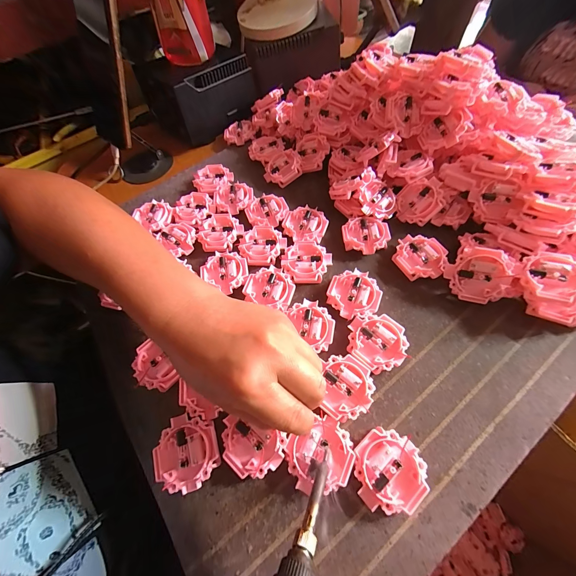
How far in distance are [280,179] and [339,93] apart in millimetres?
131

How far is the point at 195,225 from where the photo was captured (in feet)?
1.09

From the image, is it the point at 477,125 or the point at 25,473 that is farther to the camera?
the point at 477,125

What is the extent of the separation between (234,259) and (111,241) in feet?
0.40

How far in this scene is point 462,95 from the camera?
286mm

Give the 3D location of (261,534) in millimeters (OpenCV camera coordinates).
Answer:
(-20, 184, 196)

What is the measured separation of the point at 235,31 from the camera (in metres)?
0.54

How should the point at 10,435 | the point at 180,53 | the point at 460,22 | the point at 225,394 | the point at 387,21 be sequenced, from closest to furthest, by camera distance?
the point at 225,394 < the point at 10,435 < the point at 180,53 < the point at 387,21 < the point at 460,22

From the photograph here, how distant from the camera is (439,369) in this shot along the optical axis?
24.4 centimetres

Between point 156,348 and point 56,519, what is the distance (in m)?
0.15

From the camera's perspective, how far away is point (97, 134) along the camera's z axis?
46.0 cm

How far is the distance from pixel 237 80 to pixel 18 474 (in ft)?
1.74

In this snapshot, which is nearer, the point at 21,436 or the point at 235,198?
the point at 21,436

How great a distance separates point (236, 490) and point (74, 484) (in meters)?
0.17

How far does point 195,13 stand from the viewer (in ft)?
1.21

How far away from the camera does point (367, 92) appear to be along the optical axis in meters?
0.34

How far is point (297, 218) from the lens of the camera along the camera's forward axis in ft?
1.08

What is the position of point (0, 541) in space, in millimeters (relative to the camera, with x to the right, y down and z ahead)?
(-200, 176, 181)

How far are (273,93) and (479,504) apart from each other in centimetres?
53.7

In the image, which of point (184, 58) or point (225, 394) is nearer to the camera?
point (225, 394)

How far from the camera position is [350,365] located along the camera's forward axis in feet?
0.77

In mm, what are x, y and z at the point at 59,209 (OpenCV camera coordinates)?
(-182, -62, 208)

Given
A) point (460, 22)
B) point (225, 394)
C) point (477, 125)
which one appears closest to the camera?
point (225, 394)
